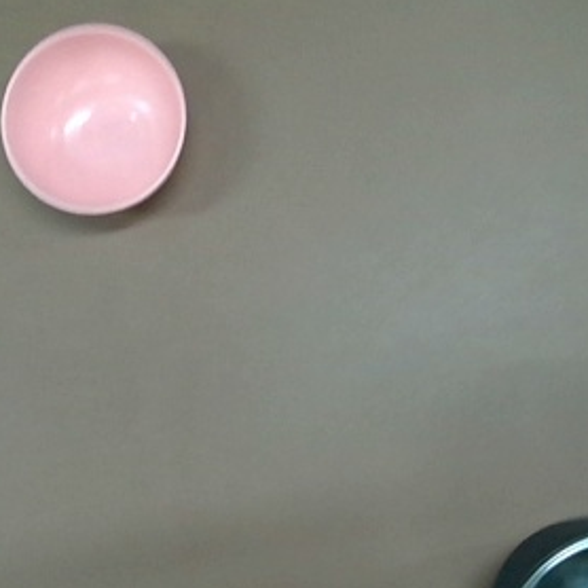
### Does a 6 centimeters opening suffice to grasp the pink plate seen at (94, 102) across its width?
No

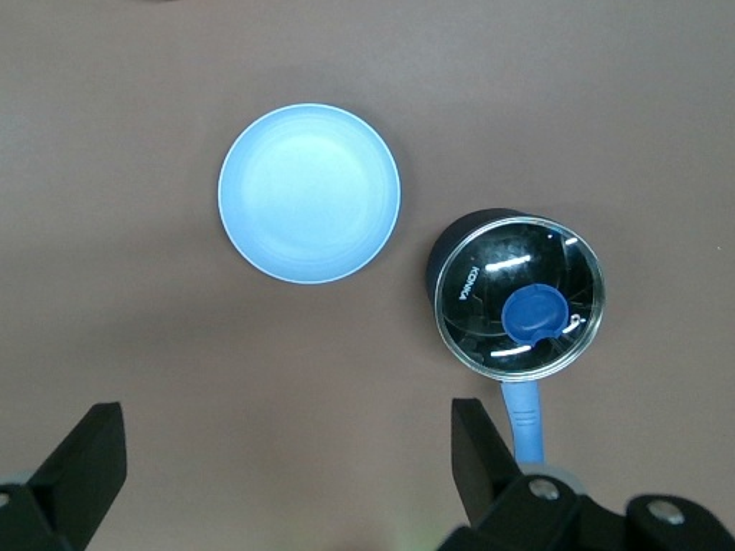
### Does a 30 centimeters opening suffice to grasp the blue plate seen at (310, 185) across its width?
Yes

